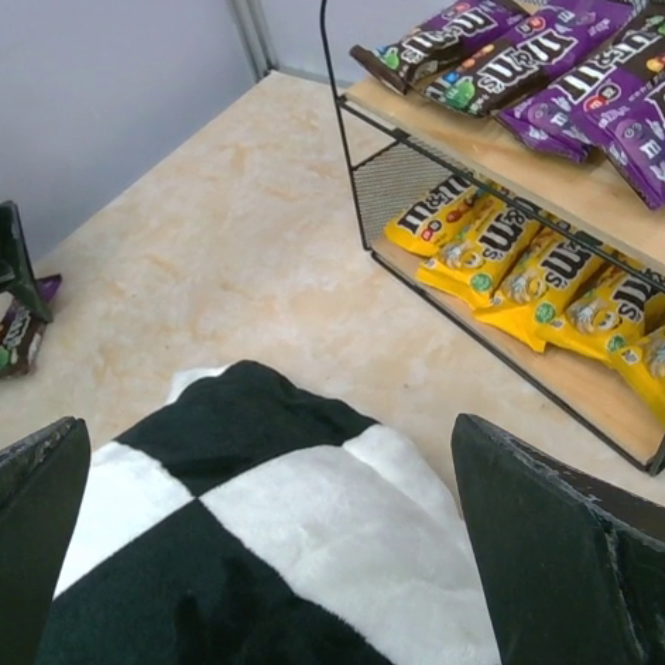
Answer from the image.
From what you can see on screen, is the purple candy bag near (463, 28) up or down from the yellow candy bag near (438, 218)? up
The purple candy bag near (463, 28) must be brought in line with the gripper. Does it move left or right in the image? left
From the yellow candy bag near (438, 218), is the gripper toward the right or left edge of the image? left
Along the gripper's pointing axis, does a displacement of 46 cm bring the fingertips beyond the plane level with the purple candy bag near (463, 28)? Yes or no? Yes.
